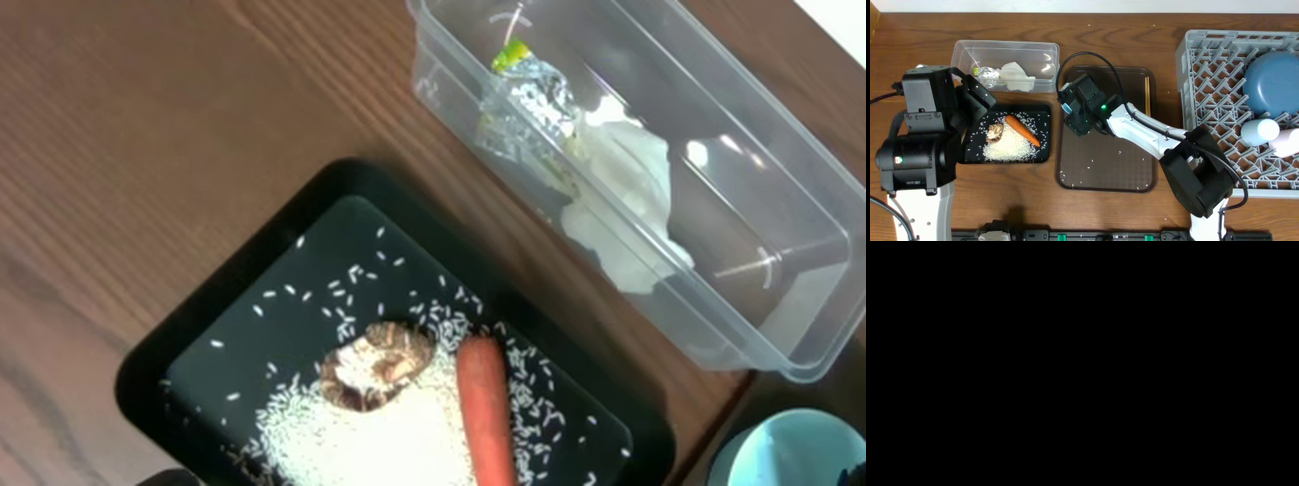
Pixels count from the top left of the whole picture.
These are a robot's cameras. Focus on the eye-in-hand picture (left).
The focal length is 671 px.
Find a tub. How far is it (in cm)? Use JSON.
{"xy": [766, 243], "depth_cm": 49.6}
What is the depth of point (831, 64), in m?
0.565
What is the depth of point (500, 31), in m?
0.479
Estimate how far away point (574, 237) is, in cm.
44.5
